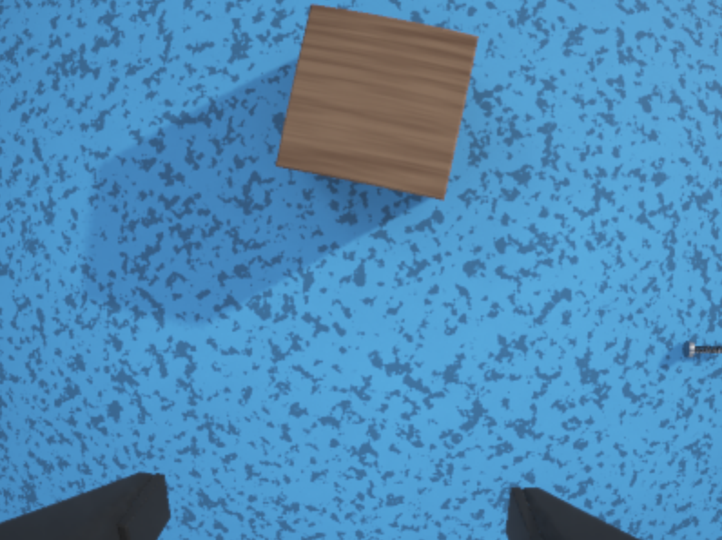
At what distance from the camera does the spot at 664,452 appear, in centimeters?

21.6 cm

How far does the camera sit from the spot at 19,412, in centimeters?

23.1 cm

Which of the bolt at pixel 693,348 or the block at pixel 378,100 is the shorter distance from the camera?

the block

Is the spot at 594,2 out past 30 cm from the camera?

no

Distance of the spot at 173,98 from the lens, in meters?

0.207 m

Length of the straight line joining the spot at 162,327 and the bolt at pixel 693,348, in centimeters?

21.1 cm

